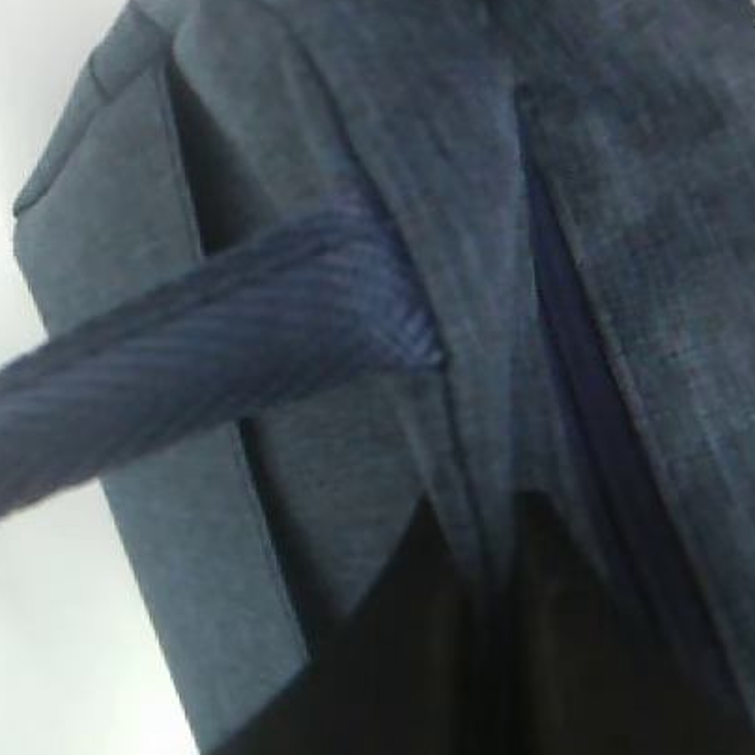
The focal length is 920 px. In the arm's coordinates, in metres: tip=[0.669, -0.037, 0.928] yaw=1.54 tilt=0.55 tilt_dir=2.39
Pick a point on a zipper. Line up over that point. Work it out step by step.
Zipper: pixel (572, 367)
Going straight down, the gripper lands at: (277, 444)
Offset right in the picture ≈ 0.003 m
Offset up in the picture ≈ 0.025 m
Picture right, in the arm's axes = (cos(yaw), sin(yaw)) = (cos(1.54), sin(1.54)) = (0.031, 1.000)
Picture up, in the arm's axes = (-sin(yaw), cos(yaw)) = (-1.000, 0.031)
Move = offset right × picture right + offset up × picture up = 0.003 × (0.031, 1.000) + 0.025 × (-1.000, 0.031) = (-0.025, 0.004) m
New position = tip + move = (0.669, -0.037) + (-0.025, 0.004) = (0.644, -0.033) m
Length of the move = √((-0.025)² + 0.004²) = 0.025 m
Lined up before the move (within 0.02 m)? 0.025 ≥ 0.02, so no
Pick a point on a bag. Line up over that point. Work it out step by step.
Bag: pixel (712, 271)
Going straight down, the gripper lands at: (277, 444)
Offset right in the picture ≈ 0.019 m
Offset up in the picture ≈ 0.037 m
Picture right, in the arm's axes = (cos(yaw), sin(yaw)) = (cos(1.54), sin(1.54)) = (0.031, 1.000)
Picture up, in the arm's axes = (-sin(yaw), cos(yaw)) = (-1.000, 0.031)
Move = offset right × picture right + offset up × picture up = 0.019 × (0.031, 1.000) + 0.037 × (-1.000, 0.031) = (-0.036, 0.020) m
New position = tip + move = (0.669, -0.037) + (-0.036, 0.020) = (0.633, -0.017) m
Length of the move = √((-0.036)² + 0.020²) = 0.041 m
Lined up before the move (within 0.02 m)? 0.041 ≥ 0.02, so no
